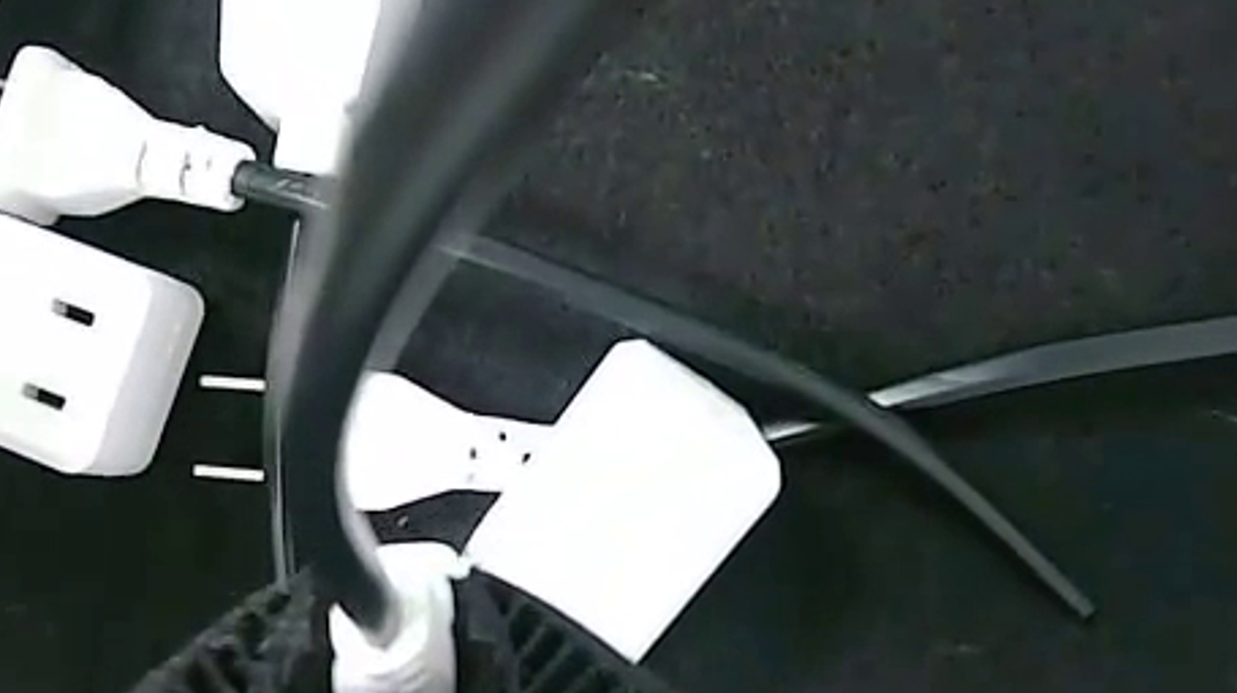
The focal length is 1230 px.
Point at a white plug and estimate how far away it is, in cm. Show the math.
Location: (392, 688)
Opposite edges: (330, 668), (455, 668)
Size in pixels = 455 − 330 = 125 px
Real size ≈ 1.2 cm
Distance = focal length × real size / size in pixels = 1230 × 1.2 / 125 = 11.8 cm
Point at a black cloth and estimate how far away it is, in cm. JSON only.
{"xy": [1039, 139], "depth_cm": 16.5}
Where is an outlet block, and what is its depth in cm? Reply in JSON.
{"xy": [9, 365], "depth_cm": 16.3}
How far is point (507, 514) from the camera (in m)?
0.16
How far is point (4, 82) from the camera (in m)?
0.19
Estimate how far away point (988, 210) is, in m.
0.17
